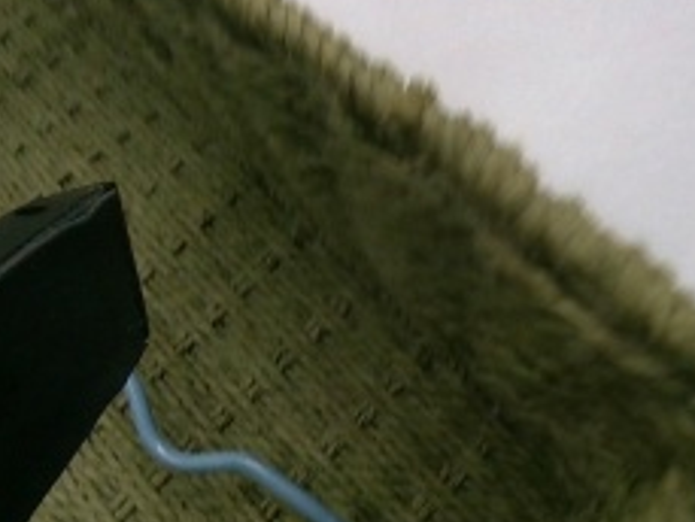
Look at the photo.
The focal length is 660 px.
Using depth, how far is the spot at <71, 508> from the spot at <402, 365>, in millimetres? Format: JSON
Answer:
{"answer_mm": 93}
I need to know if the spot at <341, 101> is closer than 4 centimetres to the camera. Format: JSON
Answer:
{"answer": false}
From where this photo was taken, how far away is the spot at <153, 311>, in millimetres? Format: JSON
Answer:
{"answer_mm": 202}
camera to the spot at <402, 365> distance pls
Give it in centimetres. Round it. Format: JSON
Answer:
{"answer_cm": 18}
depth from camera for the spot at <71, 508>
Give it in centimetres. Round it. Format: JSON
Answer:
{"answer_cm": 18}
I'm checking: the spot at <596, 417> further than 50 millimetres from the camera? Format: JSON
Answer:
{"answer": true}
